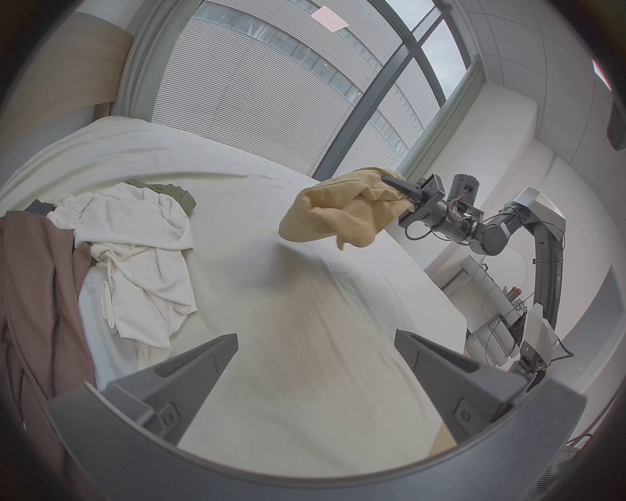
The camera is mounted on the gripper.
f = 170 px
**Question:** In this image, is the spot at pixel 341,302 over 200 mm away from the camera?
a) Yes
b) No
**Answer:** a

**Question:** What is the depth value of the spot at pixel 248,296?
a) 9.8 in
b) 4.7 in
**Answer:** a

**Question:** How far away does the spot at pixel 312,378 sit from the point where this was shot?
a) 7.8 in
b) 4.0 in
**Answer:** a

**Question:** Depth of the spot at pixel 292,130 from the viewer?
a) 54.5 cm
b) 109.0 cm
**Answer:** b

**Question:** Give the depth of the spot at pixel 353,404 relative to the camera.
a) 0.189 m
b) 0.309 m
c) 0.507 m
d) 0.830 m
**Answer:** a

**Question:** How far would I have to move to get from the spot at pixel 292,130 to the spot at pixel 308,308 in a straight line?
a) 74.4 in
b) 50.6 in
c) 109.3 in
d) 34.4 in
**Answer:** b

